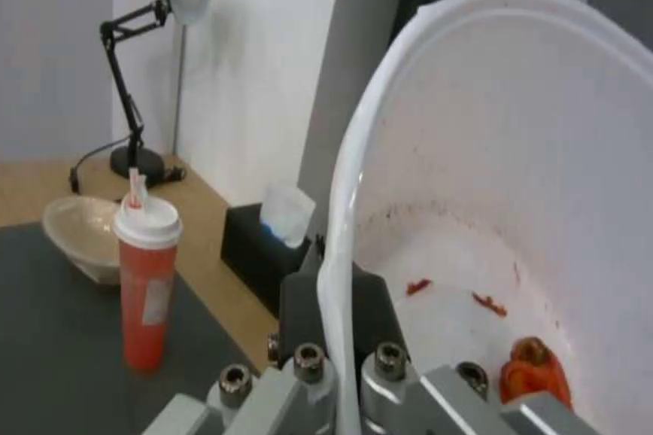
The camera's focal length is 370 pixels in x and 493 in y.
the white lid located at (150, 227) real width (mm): 87
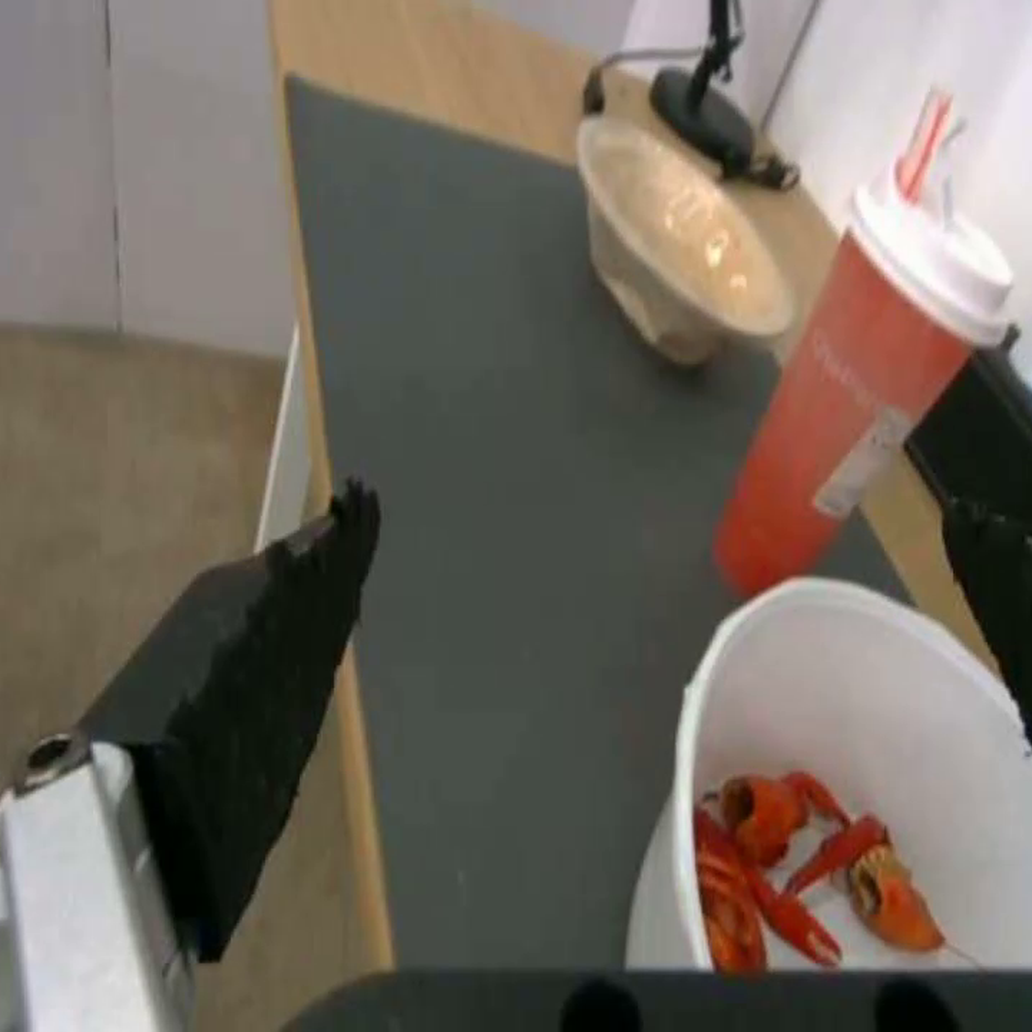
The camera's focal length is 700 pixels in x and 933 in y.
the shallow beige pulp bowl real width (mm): 130
